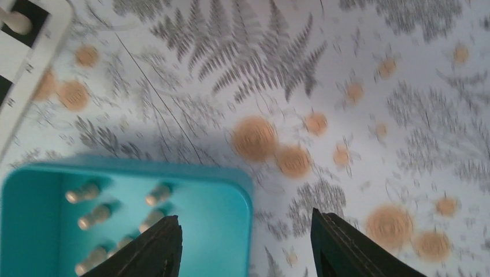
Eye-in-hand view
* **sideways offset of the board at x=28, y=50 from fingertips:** left by 212mm
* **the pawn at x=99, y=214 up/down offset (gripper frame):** down by 85mm
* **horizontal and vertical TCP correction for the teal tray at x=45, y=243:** left by 187mm; down by 109mm
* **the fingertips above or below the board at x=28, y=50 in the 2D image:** below
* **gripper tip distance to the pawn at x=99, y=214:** 189mm
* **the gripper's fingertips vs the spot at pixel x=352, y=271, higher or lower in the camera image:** higher
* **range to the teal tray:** 223mm
